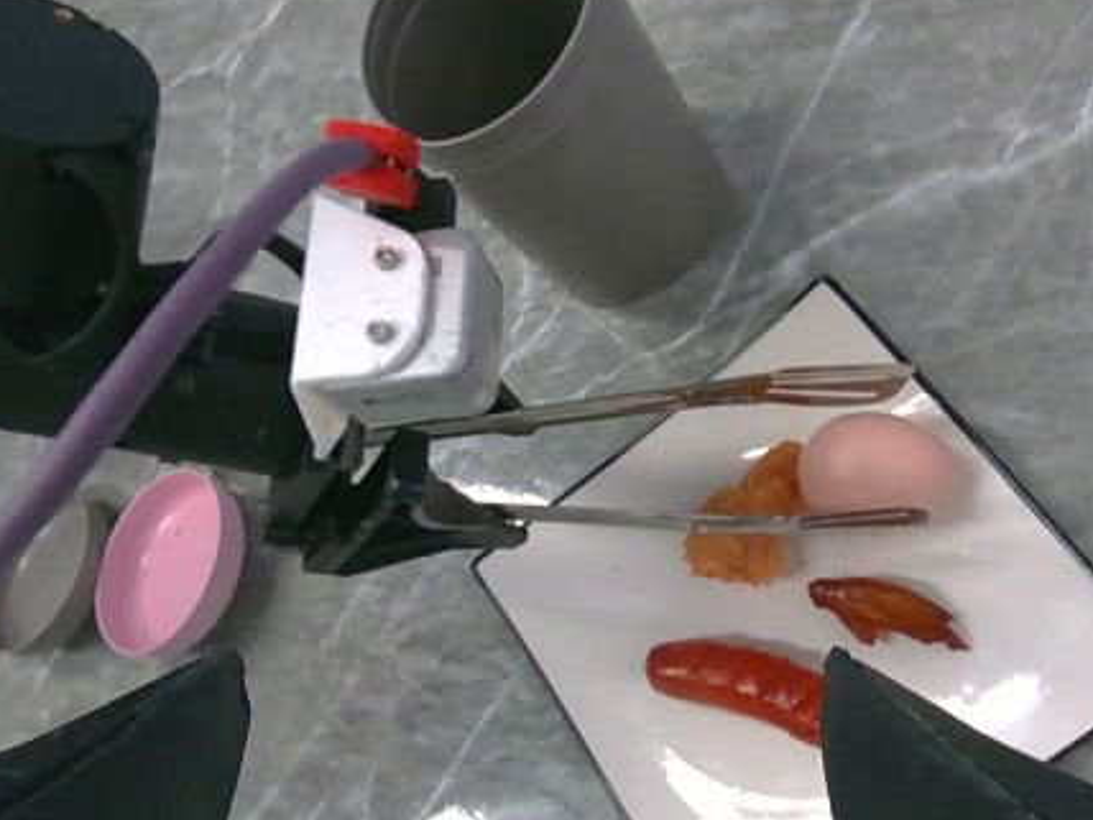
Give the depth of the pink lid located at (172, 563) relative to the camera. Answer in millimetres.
Depth: 604 millimetres.

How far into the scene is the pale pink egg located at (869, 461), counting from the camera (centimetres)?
The pale pink egg located at (869, 461) sits about 39.6 centimetres away.

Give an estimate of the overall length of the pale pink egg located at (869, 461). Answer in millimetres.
Roughly 64 millimetres.

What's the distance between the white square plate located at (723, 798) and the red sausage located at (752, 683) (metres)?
About 0.053 metres.

